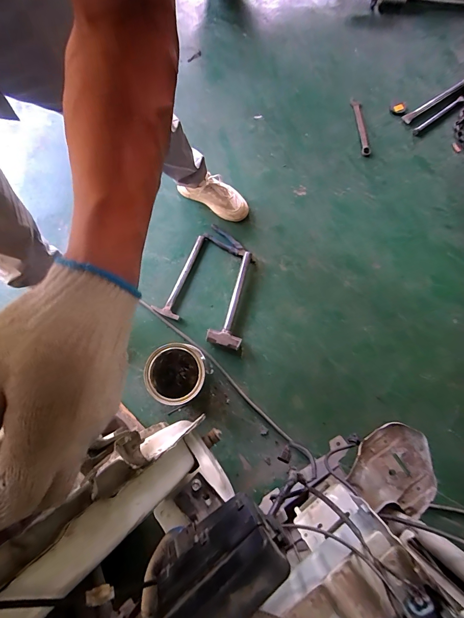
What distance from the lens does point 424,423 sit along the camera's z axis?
3.116ft

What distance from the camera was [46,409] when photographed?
0.511 feet

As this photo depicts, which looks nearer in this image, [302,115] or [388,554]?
[388,554]

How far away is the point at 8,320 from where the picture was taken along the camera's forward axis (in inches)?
6.54

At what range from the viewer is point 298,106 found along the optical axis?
112.6 centimetres

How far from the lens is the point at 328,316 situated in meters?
1.004

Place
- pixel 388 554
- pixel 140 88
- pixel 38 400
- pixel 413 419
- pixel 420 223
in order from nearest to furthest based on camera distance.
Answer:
pixel 38 400, pixel 140 88, pixel 388 554, pixel 413 419, pixel 420 223

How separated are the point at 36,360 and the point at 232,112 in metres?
1.297

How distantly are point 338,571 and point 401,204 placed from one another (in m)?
1.098

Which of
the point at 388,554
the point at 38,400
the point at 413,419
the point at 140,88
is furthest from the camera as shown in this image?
the point at 413,419

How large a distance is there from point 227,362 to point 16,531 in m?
0.721

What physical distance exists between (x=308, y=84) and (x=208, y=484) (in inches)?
52.44

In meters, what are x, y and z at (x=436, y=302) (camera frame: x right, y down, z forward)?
(0.666, -0.022, 1.015)

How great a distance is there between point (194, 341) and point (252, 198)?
550mm

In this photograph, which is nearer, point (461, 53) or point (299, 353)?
point (299, 353)

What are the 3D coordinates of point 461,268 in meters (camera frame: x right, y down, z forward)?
(0.771, -0.138, 1.048)

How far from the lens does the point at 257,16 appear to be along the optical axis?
4.189ft

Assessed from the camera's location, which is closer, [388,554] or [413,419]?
[388,554]

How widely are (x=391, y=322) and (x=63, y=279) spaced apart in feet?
3.459

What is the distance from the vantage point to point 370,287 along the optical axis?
103.1 centimetres

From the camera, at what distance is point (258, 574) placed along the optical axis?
25.0 cm

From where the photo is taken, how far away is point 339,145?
113.0 centimetres

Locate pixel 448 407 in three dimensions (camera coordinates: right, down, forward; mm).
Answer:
(668, 304, 961)
